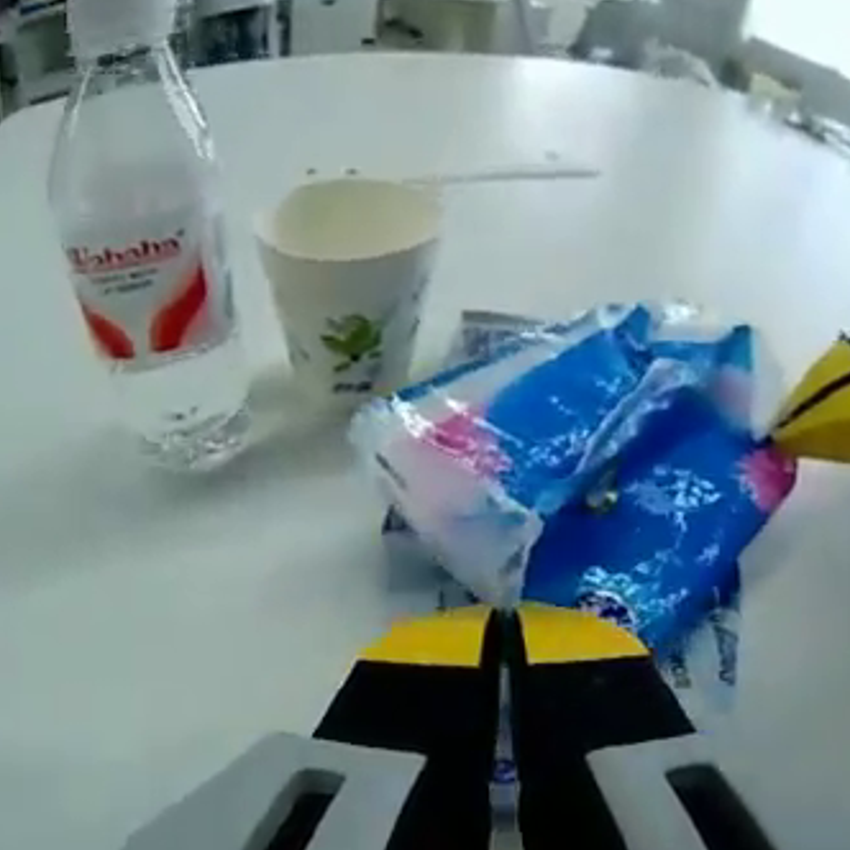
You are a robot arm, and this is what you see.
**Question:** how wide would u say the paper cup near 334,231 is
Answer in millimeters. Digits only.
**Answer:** 56

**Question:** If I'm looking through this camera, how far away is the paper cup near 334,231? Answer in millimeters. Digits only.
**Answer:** 217

